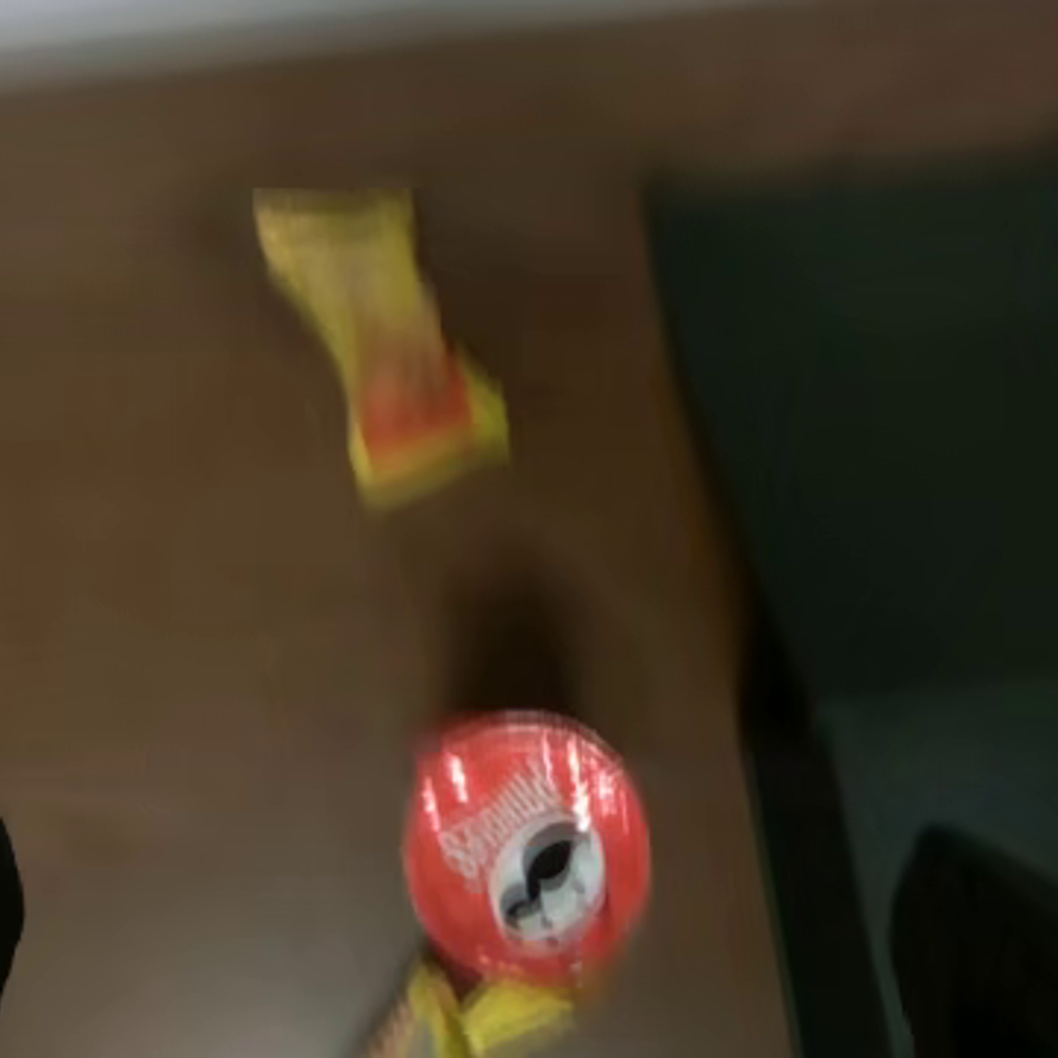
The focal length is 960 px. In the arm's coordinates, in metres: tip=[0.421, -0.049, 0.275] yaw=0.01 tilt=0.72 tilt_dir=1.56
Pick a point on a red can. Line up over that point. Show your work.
Red can: at (530, 827)
Where the gripper would land: (432, 812)
Error right in the image ≈ 0.028 m
Error up in the image ≈ -0.003 m
Image right, in the arm's axes = (cos(yaw), sin(yaw)) = (cos(0.01), sin(0.01)) = (1.000, 0.010)
Image up, in the arm's axes = (-sin(yaw), cos(yaw)) = (-0.010, 1.000)
Move = error right * image right + error up * image up = 0.028 * (1.000, 0.010) + (-0.003) * (-0.010, 1.000) = (0.028, -0.003) m
Goal = tip + move = (0.421, -0.049) + (0.028, -0.003) = (0.449, -0.052) m
Distance to move = sqrt(0.028^2 + (-0.003)^2) = 0.028 m
Lined up before the move (within 0.02 m)? 0.028 >= 0.02, so no
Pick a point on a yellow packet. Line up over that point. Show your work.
Yellow packet: at (333, 233)
Where the gripper would land: (432, 812)
Error right in the image ≈ -0.042 m
Error up in the image ≈ 0.221 m
Image right, in the arm's axes = (cos(yaw), sin(yaw)) = (cos(0.01), sin(0.01)) = (1.000, 0.010)
Image up, in the arm's axes = (-sin(yaw), cos(yaw)) = (-0.010, 1.000)
Move = error right * image right + error up * image up = -0.042 * (1.000, 0.010) + 0.221 * (-0.010, 1.000) = (-0.044, 0.221) m
Goal = tip + move = (0.421, -0.049) + (-0.044, 0.221) = (0.377, 0.172) m
Distance to move = sqrt((-0.044)^2 + 0.221^2) = 0.225 m
Lined up before the move (within 0.02 m)? 0.225 >= 0.02, so no
